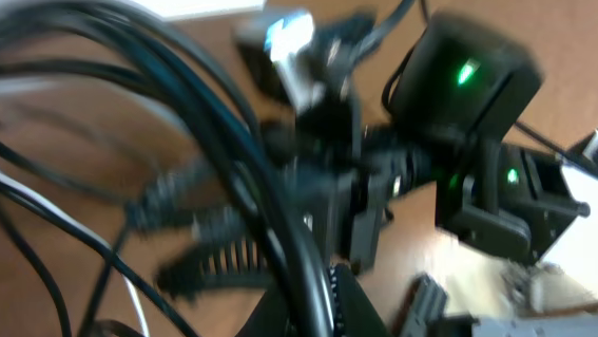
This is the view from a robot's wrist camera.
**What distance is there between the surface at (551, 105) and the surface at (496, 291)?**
Just about 73.8 in.

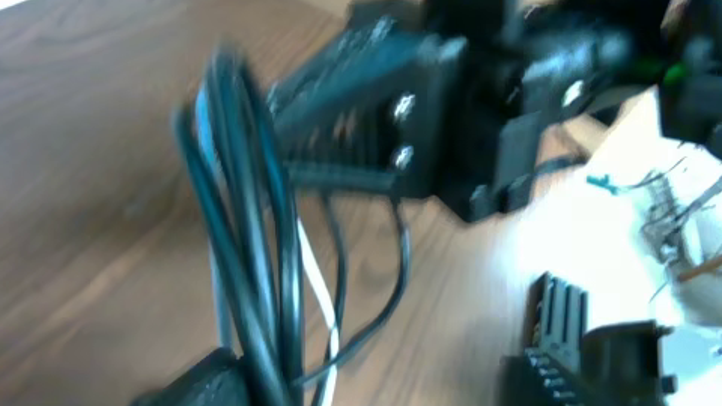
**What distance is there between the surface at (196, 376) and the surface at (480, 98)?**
Just about 5.2 in.

